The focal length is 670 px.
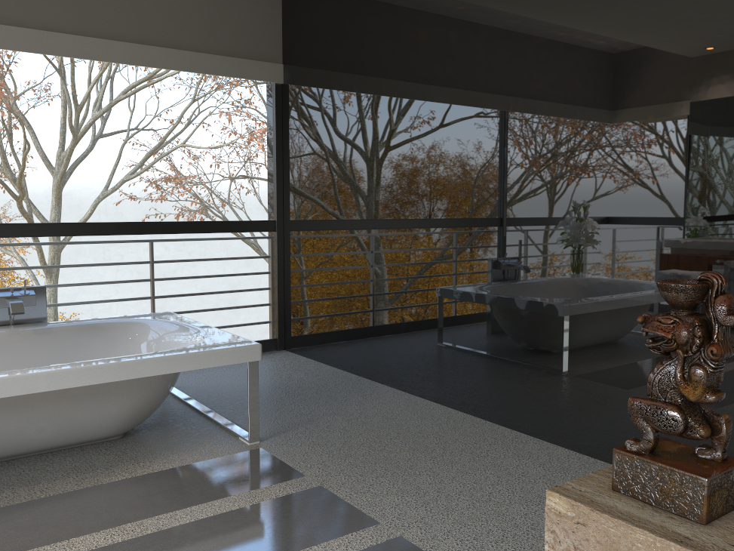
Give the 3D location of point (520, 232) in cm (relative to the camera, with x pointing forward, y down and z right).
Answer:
(346, -22, 79)

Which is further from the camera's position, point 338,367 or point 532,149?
point 338,367

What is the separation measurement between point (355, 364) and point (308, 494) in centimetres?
201

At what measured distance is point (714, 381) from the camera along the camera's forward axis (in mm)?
1050

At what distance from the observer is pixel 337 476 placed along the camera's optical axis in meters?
2.95

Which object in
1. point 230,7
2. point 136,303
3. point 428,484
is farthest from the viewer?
point 136,303

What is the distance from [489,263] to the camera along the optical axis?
12.0ft

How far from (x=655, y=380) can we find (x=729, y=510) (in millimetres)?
222

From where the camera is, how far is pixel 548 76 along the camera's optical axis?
3.26 metres

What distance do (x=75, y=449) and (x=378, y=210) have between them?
2.29 meters

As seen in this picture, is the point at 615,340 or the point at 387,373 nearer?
the point at 615,340

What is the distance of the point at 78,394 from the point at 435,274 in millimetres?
2050

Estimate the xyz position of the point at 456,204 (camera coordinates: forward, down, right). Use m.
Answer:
(3.83, -0.40, 0.51)

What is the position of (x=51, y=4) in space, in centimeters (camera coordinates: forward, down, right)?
(434, -178, -207)

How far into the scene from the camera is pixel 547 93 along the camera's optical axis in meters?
3.27

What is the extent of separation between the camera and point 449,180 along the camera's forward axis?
3864 mm

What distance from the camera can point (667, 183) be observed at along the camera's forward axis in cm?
280

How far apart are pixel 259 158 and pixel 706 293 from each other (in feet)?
22.8

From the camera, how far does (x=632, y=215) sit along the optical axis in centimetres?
294

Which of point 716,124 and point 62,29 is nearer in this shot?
point 716,124

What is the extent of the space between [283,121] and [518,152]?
2521 mm

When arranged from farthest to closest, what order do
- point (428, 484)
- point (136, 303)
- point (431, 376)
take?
point (136, 303), point (431, 376), point (428, 484)

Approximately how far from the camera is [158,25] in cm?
475
